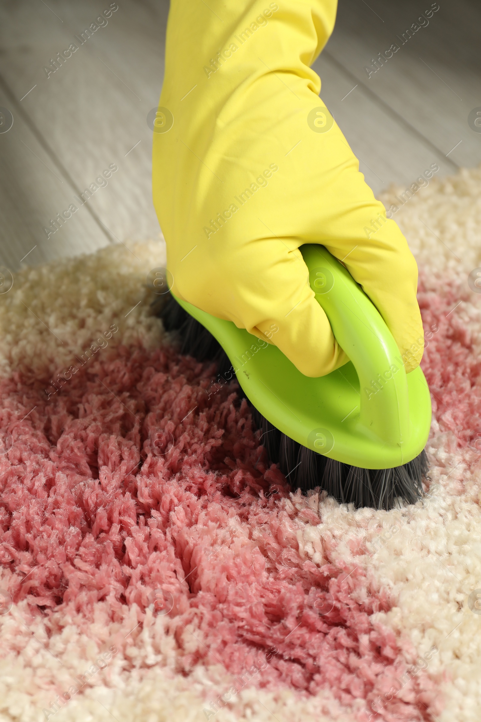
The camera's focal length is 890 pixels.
Question: If I'm looking through this camera, how far away is the green scrub brush @ column 332, row 407?
(A) 38.4 centimetres (B) 69.3 centimetres (C) 21.2 centimetres
Answer: (A)

Question: Can you tell if point column 103, row 232 is more than 30 centimetres away from the camera?
(A) No (B) Yes
Answer: (B)

Question: Which one's further back, point column 35, row 315 or point column 271, row 182?
(A) point column 35, row 315 (B) point column 271, row 182
Answer: (A)

Question: What's the as-the-crow-flies distance from the green scrub brush @ column 332, row 407 to point column 35, row 315?
(A) 36.3 centimetres (B) 18.8 centimetres (C) 70.3 centimetres (D) 136.1 centimetres
Answer: (B)

Question: Is distance camera to point column 418, row 212 smaller than 20 centimetres?
(A) Yes (B) No
Answer: (B)

